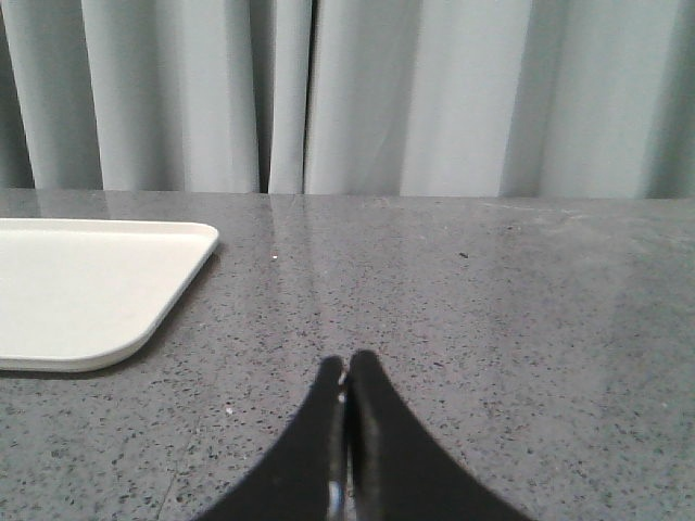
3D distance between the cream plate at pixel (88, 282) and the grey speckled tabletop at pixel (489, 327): 285 millimeters
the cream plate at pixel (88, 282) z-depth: 394 millimeters
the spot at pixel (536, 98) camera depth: 607 millimeters
